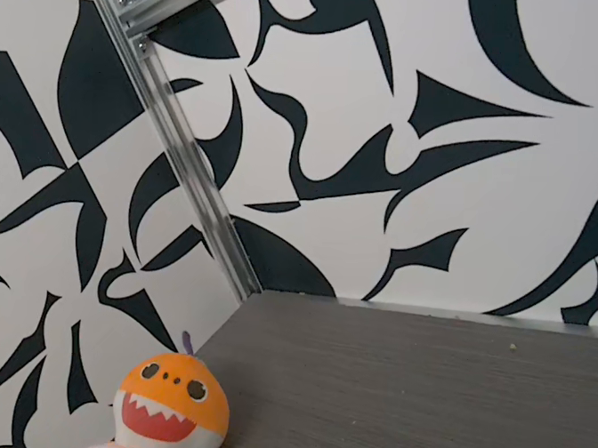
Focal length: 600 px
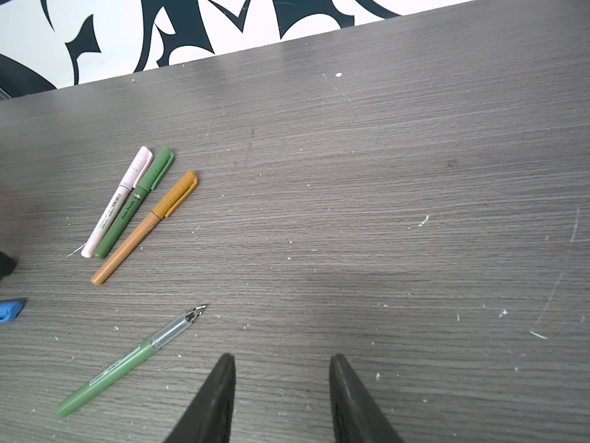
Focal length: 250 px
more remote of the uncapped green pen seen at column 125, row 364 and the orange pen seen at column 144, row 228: The orange pen
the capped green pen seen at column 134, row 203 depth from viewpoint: 26 cm
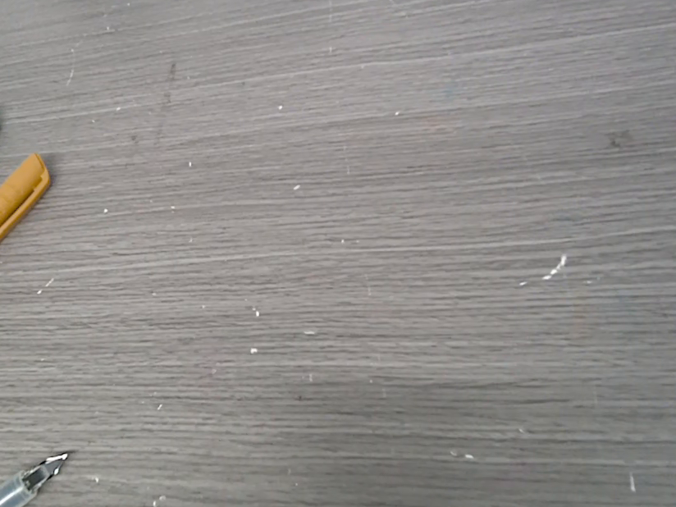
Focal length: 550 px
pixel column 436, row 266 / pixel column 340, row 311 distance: 4 cm
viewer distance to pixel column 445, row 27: 28 cm
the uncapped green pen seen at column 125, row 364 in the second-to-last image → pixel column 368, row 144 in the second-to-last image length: 28 cm
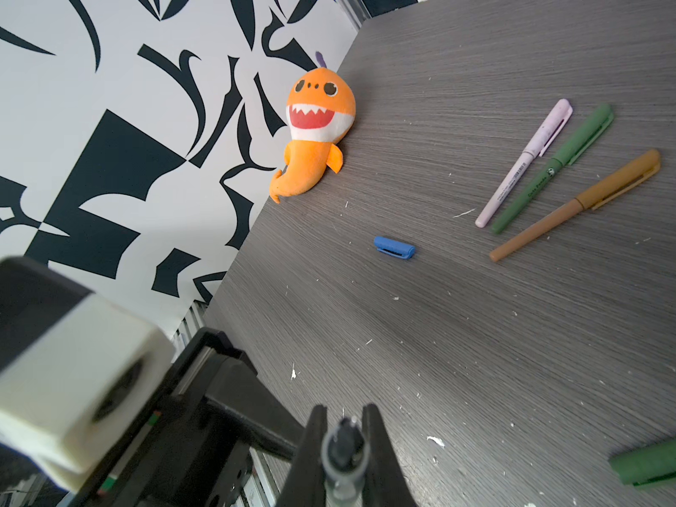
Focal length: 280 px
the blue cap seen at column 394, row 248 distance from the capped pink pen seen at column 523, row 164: 15 cm
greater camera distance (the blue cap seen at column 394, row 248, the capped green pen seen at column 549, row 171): The blue cap
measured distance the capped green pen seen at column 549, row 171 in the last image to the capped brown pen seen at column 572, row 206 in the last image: 4 cm
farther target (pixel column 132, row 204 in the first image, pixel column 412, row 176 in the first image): Pixel column 132, row 204 in the first image
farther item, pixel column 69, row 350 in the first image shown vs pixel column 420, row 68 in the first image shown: Pixel column 69, row 350 in the first image shown
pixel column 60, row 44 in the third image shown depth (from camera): 31 cm
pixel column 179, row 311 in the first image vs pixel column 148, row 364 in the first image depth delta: 25 cm
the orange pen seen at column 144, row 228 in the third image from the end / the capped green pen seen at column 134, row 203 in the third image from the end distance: 4 cm
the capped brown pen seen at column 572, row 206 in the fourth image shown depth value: 24 cm
